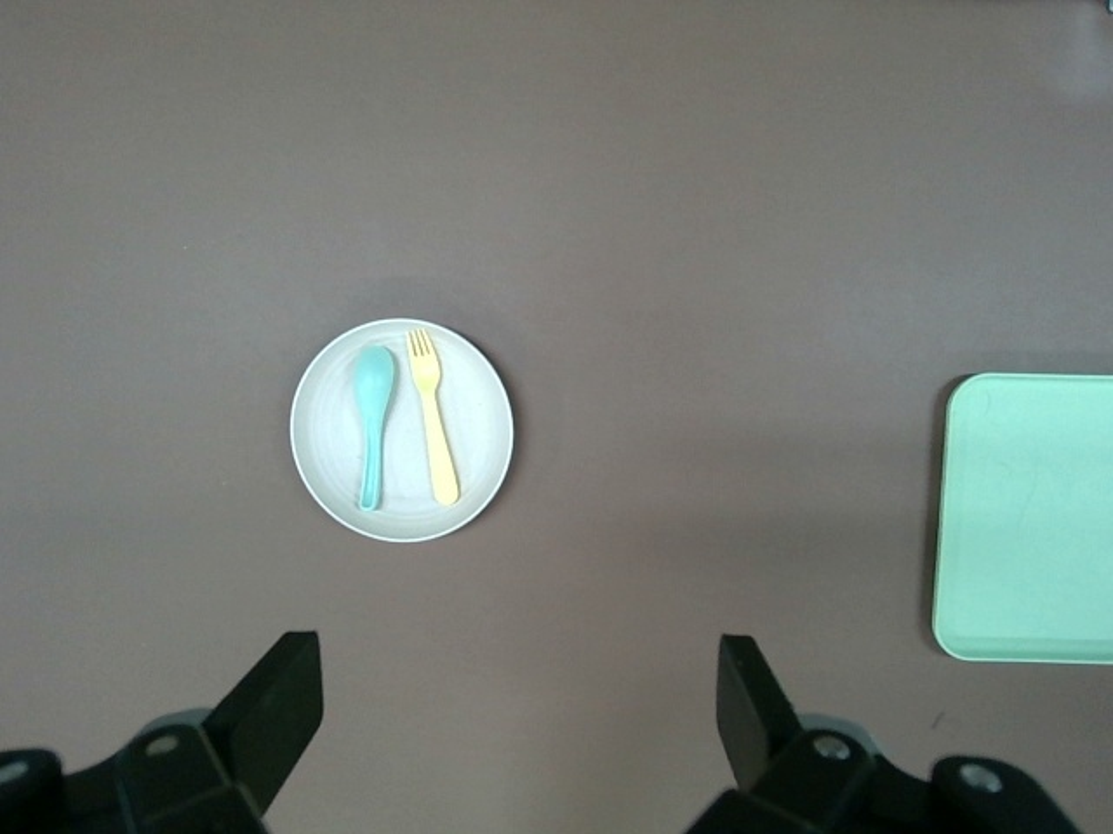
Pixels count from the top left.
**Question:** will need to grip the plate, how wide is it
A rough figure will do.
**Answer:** about 202 mm

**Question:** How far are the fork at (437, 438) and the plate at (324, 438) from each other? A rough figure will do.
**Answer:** about 106 mm

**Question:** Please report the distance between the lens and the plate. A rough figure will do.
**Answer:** about 620 mm

